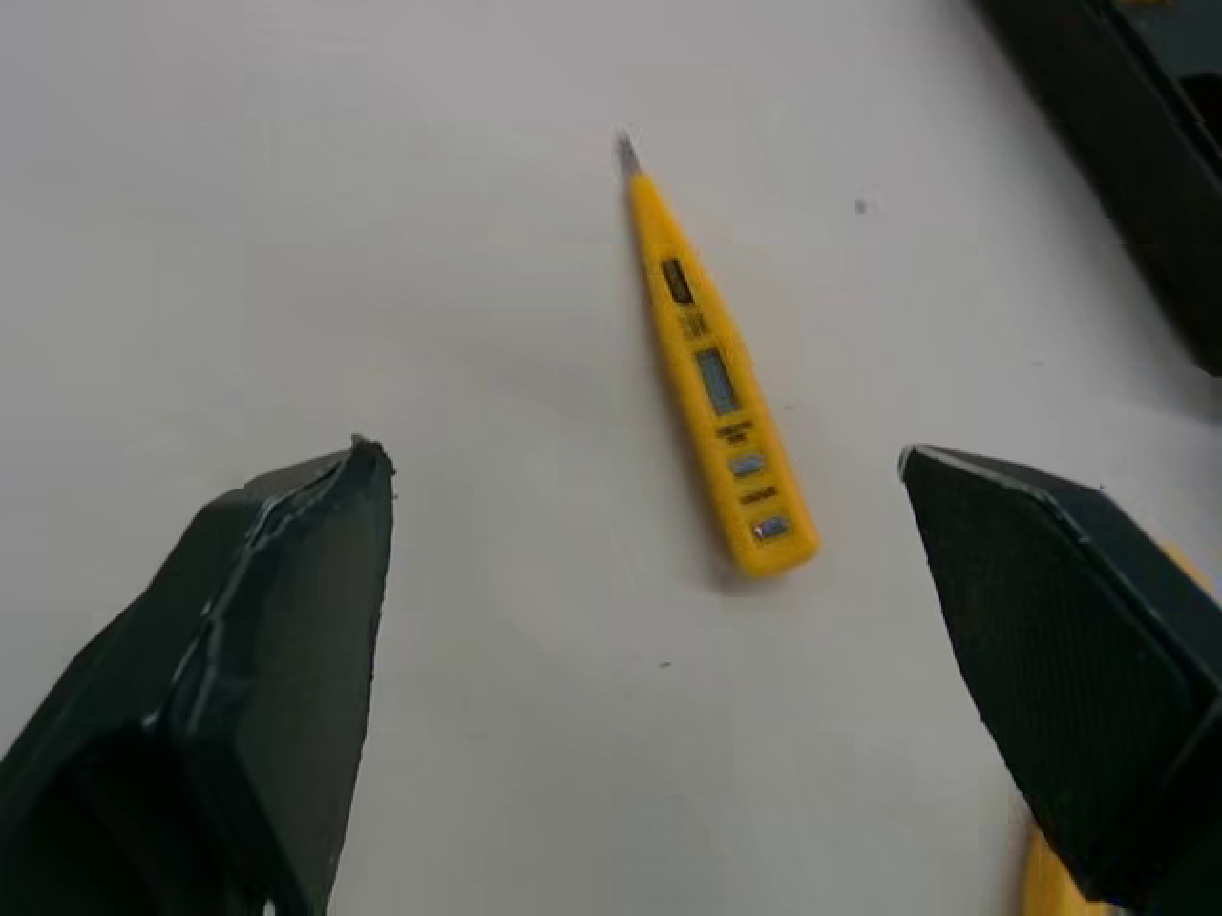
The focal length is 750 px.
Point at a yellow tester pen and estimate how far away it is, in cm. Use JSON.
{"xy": [757, 497], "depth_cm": 15.4}
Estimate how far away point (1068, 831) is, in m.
0.07
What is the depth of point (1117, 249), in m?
0.19
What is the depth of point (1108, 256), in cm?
18.7
